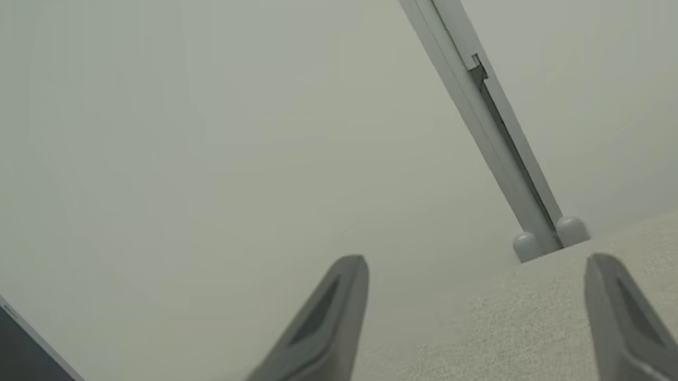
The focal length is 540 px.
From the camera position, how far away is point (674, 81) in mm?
608

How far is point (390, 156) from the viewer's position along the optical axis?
31.30 inches

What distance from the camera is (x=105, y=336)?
3.820 ft

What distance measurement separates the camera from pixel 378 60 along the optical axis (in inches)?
29.25

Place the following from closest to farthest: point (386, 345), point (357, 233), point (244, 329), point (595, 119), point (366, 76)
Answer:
point (386, 345), point (595, 119), point (366, 76), point (357, 233), point (244, 329)

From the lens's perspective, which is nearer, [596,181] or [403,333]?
[403,333]

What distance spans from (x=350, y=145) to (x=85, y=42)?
40.9 centimetres

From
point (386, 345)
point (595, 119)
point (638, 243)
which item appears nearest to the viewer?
point (638, 243)

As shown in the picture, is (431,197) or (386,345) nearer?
(386,345)

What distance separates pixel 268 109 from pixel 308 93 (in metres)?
0.069

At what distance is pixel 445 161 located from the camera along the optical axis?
0.770 metres

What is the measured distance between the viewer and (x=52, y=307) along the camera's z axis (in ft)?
3.836

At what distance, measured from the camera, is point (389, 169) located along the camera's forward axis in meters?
0.805

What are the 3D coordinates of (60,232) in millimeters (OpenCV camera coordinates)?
(-478, 77, 1073)

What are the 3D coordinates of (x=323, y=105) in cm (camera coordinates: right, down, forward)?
(-1.8, -12.1, 79.8)

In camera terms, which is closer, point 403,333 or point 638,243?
point 638,243

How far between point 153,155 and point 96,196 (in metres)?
0.151

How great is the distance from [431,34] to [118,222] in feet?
2.078

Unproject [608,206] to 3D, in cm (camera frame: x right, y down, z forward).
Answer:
(38.2, 2.1, 70.8)

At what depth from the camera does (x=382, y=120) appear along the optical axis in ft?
2.550

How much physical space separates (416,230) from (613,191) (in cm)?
30.3

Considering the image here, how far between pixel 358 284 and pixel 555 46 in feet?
2.119

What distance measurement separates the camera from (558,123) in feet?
2.258
